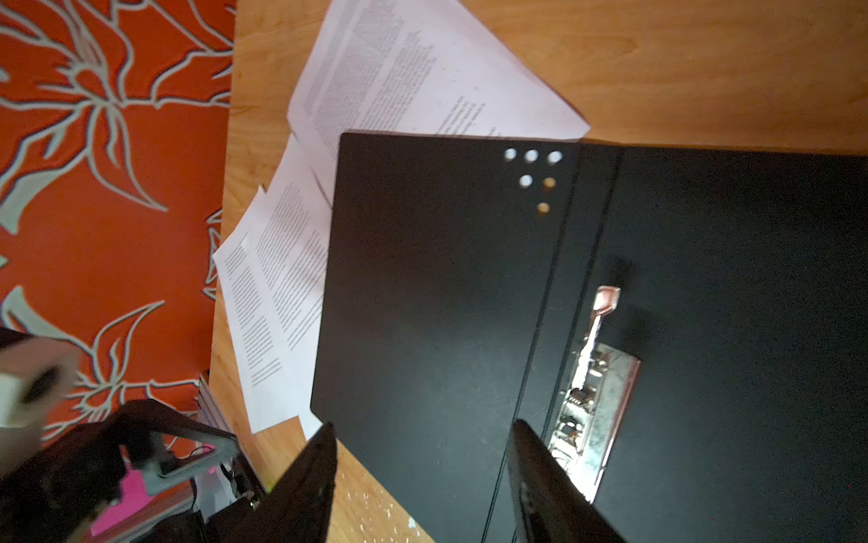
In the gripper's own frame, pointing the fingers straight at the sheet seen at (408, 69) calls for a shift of 10 millimeters to the left and 109 millimeters up.
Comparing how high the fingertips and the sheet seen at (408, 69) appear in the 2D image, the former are lower.
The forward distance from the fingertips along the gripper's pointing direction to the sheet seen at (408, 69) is 243 millimeters.
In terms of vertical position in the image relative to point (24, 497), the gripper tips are further up.
